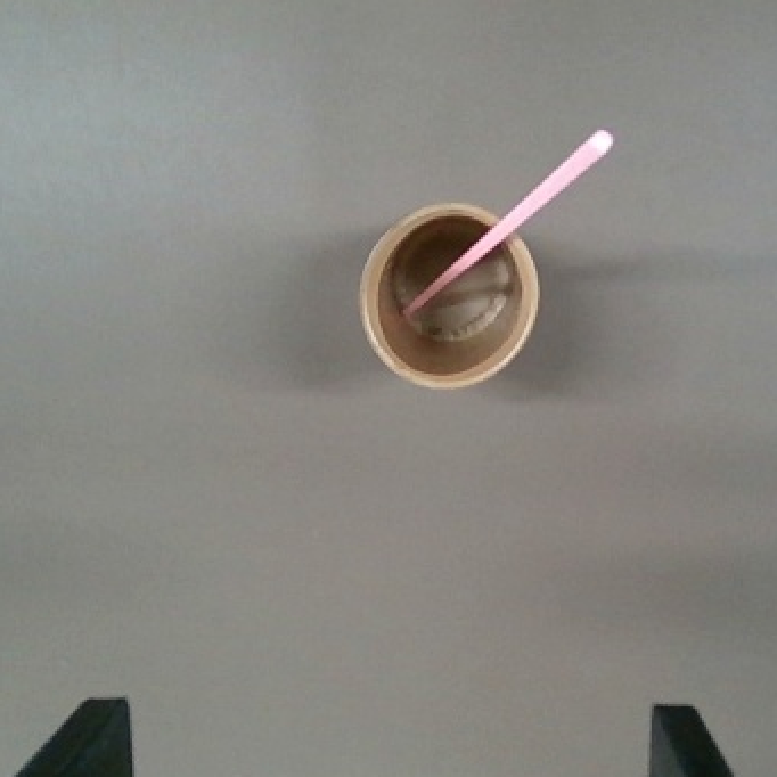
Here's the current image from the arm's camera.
* **the pale-pink chopstick vertical offset from gripper line, gripper frame:** up by 13.5 cm
* **the pale-pink chopstick lateral offset from the gripper axis:** right by 6.5 cm
* **forward fingertip travel left to the pale-pink chopstick:** 17.4 cm
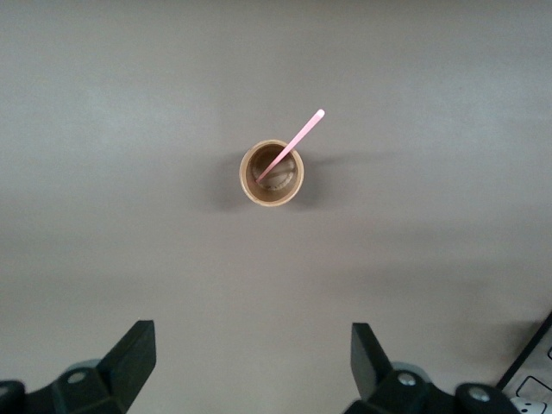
* **the pale-pink chopstick vertical offset from gripper line, gripper frame:** up by 12.8 cm
* **the pale-pink chopstick lateral offset from the gripper axis:** right by 5.1 cm
* **forward fingertip travel left to the pale-pink chopstick:** 16.6 cm
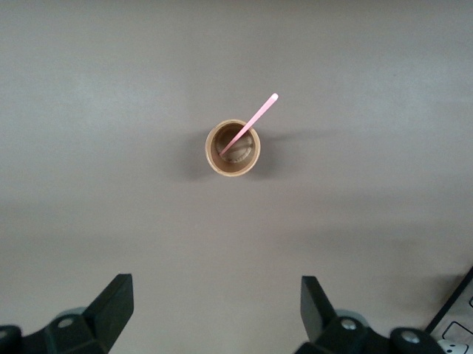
* **the pale-pink chopstick vertical offset from gripper line, gripper frame:** up by 12.9 cm
* **the pale-pink chopstick lateral offset from the gripper axis:** right by 5.2 cm
* **forward fingertip travel left to the pale-pink chopstick:** 17.1 cm
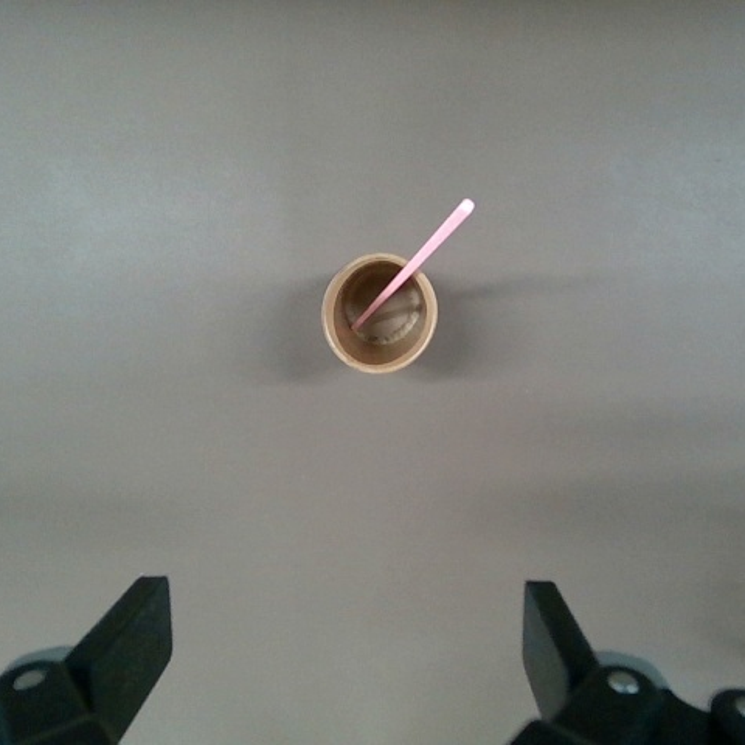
* **the pale-pink chopstick vertical offset from gripper line, gripper frame:** up by 13.3 cm
* **the pale-pink chopstick lateral offset from the gripper axis:** right by 5.5 cm
* **forward fingertip travel left to the pale-pink chopstick:** 19.3 cm
